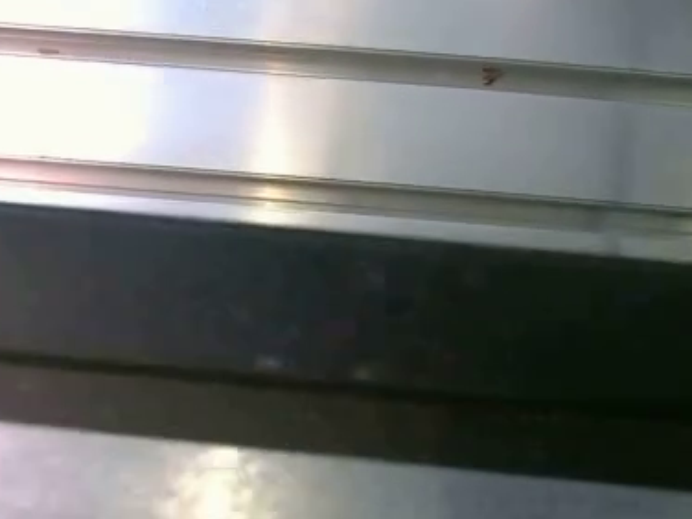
Give me the range from the camera to the spot at (521,179). Answer: approx. 21.4 centimetres
please estimate depth for the spot at (140,113) Answer: approx. 22.3 centimetres
Measure how far the spot at (308,175) and the spot at (521,179) are from each other. Answer: approx. 6.3 centimetres
need distance the spot at (94,177) to the spot at (273,111) Answer: approx. 5.5 centimetres
How far back from the lens is the spot at (70,157)? Answer: approx. 22.2 centimetres
